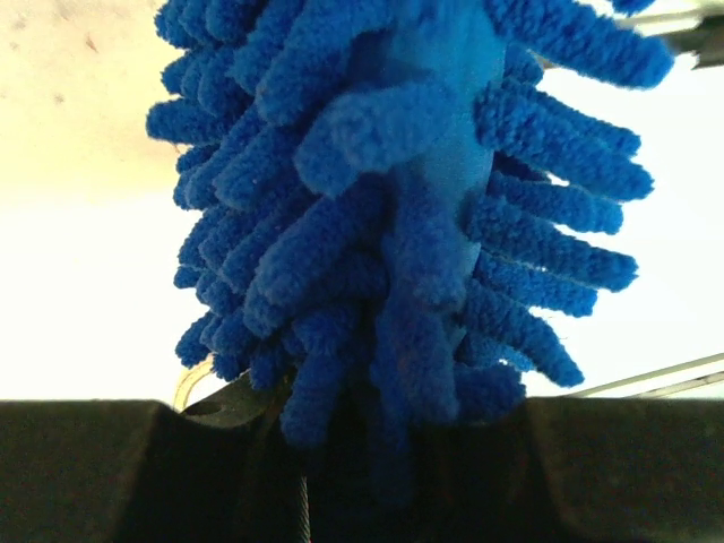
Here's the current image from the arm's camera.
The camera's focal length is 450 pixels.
Between the spot at pixel 579,27 and the spot at pixel 189,138, the one that comes first in depth is the spot at pixel 579,27.
The camera is separated from the spot at pixel 302,118 by 6.8 cm.
From where the picture was taken, the spot at pixel 243,368 is about 9.0 cm away.
The z-distance from the camera to the spot at pixel 611,170 is 6.4 cm.
In this image, the depth of the spot at pixel 282,157 is roughly 7.1 cm.
In camera coordinates, the spot at pixel 577,157 has a depth of 6.5 cm.
